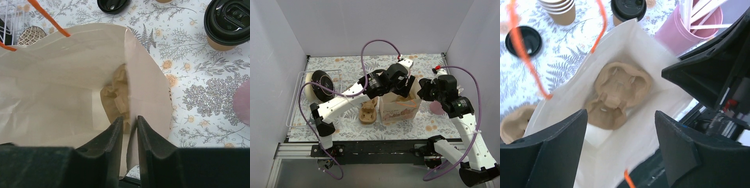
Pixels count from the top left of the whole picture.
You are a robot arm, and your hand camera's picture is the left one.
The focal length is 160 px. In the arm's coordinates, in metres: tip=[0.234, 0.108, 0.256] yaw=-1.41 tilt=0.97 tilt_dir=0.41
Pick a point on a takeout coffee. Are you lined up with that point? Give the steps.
Takeout coffee: pixel (235, 18)
Spot straight below the gripper: (167, 112)
Offset right in the image ≈ 0.121 m
Offset up in the image ≈ 0.148 m
Image right, in the arm's axes = (cos(yaw), sin(yaw)) = (cos(-1.41), sin(-1.41)) = (0.160, -0.987)
Image up, in the arm's axes = (-sin(yaw), cos(yaw)) = (0.987, 0.160)
Move = offset right × image right + offset up × image up = 0.121 × (0.160, -0.987) + 0.148 × (0.987, 0.160) = (0.165, -0.096) m
Goal = tip + move = (0.234, 0.108) + (0.165, -0.096) = (0.399, 0.012) m
Length of the move = √(0.165² + (-0.096)²) = 0.191 m
Lined up (within 0.02 m)? 0.191 ≥ 0.02, so no
